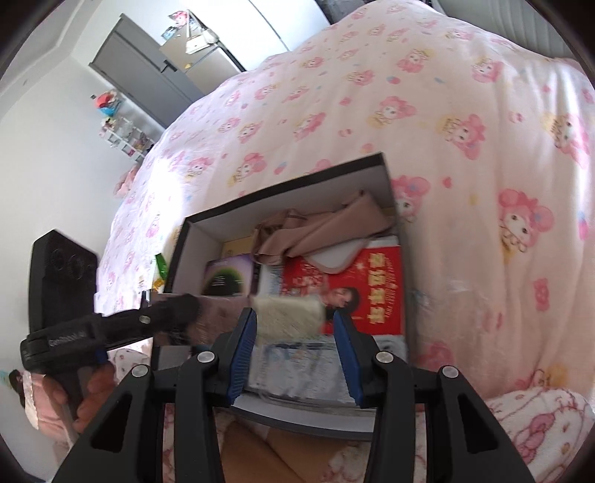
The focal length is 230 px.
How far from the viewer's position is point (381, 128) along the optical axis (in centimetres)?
32.4

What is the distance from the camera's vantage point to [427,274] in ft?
0.692

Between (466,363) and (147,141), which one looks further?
(147,141)

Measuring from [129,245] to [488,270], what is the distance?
3.126 feet

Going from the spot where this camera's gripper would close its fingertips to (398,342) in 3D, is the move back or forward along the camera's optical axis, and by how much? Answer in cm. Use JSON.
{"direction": "forward", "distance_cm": 4.6}

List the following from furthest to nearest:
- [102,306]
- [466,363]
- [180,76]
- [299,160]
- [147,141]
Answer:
[147,141] > [180,76] > [102,306] > [299,160] > [466,363]

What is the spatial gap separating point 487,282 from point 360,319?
14.0 centimetres

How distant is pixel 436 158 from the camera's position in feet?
0.821

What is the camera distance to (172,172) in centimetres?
60.9

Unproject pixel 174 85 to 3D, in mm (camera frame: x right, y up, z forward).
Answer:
(-1364, 1900, 1795)

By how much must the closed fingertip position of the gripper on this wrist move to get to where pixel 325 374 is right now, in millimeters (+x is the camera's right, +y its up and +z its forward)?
(28, -78, 65)

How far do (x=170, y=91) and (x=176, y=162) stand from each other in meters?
2.270

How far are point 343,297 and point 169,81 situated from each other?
2886 mm

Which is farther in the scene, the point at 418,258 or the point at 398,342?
the point at 418,258

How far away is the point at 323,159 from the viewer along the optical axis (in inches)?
14.18

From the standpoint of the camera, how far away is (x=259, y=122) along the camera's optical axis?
54.3 cm

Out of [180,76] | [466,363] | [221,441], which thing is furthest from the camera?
[180,76]

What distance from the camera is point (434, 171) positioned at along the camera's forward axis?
24.6 cm

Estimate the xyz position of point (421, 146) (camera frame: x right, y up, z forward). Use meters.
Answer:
(0.184, 0.156, 0.270)

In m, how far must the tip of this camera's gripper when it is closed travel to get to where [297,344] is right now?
0.111

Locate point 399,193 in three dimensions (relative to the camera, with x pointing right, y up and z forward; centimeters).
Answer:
(13.3, 7.7, 26.5)

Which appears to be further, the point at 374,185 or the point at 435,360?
the point at 374,185

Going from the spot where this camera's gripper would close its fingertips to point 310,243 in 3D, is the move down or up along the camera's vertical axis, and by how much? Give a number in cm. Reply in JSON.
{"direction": "up", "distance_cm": 4.8}

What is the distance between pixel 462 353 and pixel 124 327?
0.268 m

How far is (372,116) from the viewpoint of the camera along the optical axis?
0.343 metres

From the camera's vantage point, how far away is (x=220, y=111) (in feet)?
2.383

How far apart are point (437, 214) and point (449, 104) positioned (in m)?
0.215
